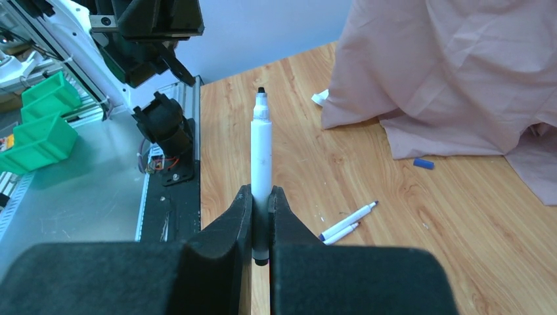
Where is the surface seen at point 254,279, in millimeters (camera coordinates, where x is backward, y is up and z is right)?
(-49, -21, -4)

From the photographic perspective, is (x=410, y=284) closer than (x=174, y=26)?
Yes

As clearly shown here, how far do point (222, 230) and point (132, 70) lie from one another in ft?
1.014

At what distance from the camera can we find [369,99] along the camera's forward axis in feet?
1.635

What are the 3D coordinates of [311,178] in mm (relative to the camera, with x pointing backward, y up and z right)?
(-517, -41, 65)

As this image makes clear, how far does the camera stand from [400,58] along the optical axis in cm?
41.4

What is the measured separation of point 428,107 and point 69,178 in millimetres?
808

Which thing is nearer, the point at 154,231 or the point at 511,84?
the point at 511,84

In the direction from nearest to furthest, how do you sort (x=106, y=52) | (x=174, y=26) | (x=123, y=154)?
(x=174, y=26)
(x=106, y=52)
(x=123, y=154)

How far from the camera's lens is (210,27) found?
2.491 ft

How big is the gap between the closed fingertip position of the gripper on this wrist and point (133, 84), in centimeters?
28.0

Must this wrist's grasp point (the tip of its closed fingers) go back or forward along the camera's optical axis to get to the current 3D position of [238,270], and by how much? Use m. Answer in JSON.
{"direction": "back", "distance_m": 0.090}

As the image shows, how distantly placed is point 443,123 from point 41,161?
939mm

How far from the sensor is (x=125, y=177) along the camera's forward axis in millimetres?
642

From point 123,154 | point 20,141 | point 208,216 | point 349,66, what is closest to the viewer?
point 349,66

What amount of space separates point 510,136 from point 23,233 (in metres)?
0.924

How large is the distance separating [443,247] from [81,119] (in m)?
0.997

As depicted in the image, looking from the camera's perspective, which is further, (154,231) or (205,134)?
(205,134)

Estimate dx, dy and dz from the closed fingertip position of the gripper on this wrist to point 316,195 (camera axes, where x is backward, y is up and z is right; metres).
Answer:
(-0.342, -0.049, 0.077)

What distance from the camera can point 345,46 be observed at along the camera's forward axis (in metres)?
0.422

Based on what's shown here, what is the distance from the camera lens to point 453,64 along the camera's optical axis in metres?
0.367

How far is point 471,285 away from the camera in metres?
0.351

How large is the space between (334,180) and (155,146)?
43.9 centimetres

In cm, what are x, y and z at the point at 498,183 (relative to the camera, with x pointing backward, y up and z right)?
(-42.5, -4.2, 33.8)

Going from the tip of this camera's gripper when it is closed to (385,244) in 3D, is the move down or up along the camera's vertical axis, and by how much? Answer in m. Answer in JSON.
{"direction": "down", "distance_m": 0.109}

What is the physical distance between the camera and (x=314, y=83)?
2.288ft

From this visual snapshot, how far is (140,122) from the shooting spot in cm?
53.3
